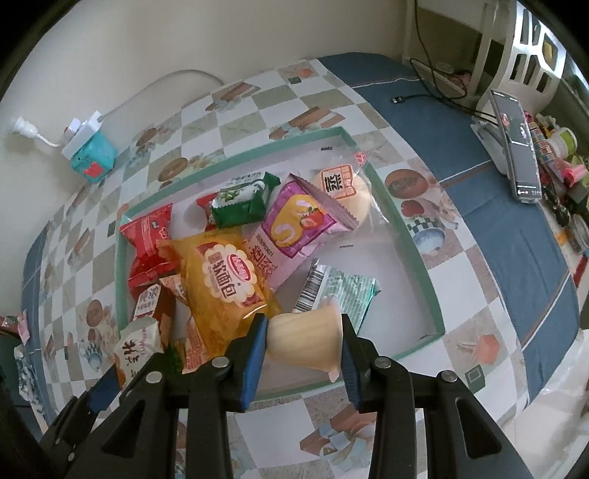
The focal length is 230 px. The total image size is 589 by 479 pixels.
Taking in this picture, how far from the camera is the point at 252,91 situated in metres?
0.315

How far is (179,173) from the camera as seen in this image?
0.268m

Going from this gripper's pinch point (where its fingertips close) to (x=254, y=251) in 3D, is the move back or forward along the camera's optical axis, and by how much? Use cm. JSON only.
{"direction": "forward", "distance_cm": 3.5}

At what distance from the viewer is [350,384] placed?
0.075 m

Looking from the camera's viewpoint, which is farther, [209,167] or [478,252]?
[209,167]

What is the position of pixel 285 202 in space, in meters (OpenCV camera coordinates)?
(-0.009, -0.039, 0.152)

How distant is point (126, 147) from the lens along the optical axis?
1.107 ft

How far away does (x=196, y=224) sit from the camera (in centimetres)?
23.2

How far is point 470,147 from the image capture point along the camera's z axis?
0.226 metres

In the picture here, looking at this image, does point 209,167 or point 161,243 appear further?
point 209,167

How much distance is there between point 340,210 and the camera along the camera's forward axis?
0.147m

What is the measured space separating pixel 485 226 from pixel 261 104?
35.7 cm

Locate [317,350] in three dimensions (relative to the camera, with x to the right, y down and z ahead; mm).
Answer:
(8, 39, 93)

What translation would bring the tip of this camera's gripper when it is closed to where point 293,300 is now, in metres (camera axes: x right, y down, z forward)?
(-0.005, -0.002, 0.061)

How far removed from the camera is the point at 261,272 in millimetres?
162

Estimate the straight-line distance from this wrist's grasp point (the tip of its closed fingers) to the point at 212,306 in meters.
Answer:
0.056

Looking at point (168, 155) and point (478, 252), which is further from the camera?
point (168, 155)

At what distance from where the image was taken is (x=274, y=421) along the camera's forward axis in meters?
0.160

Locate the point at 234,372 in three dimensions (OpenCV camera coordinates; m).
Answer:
(-0.023, 0.040, 0.071)

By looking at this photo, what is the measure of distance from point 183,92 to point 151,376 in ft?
1.619

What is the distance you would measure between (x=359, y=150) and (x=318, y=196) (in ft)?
0.315

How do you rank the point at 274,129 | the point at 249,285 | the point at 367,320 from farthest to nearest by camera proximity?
1. the point at 274,129
2. the point at 367,320
3. the point at 249,285

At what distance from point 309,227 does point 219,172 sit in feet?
0.495

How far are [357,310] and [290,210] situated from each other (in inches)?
3.33

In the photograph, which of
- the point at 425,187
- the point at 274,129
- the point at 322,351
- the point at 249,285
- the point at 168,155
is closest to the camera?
the point at 322,351

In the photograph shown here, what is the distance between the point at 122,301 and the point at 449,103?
56.7 centimetres

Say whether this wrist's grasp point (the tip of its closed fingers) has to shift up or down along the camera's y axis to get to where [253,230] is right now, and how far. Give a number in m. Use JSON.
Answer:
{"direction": "up", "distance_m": 0.060}
